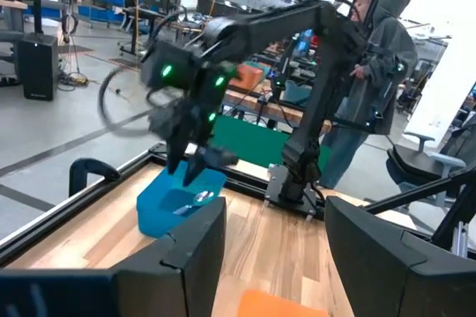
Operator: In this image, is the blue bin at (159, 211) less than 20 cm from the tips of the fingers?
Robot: no
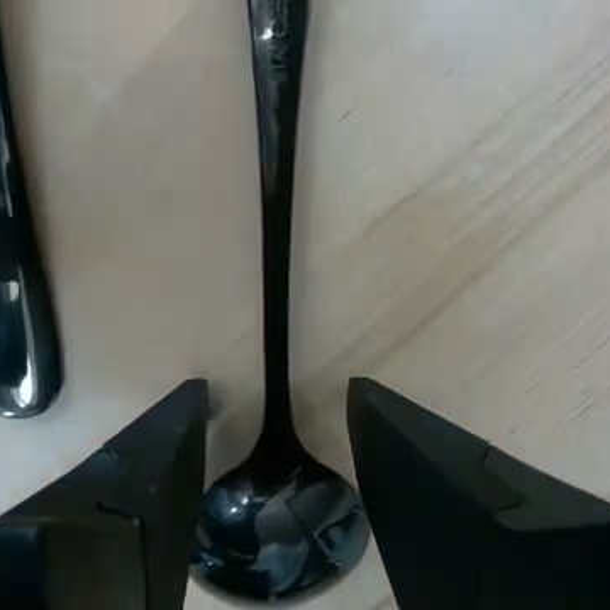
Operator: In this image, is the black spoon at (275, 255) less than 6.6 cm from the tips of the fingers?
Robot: yes
